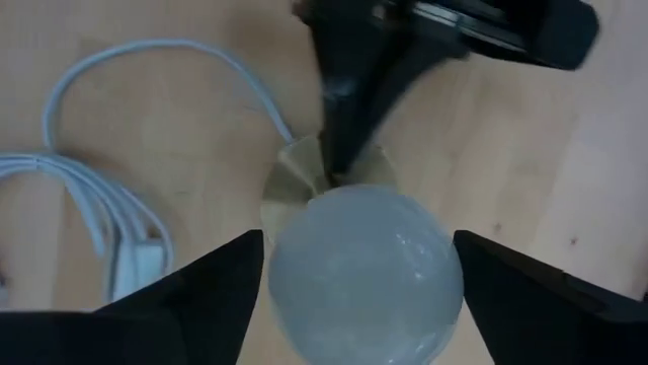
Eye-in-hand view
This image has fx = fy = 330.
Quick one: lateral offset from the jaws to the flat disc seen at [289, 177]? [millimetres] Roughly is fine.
36 to the left
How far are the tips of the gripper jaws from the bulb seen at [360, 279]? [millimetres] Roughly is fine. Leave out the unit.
16
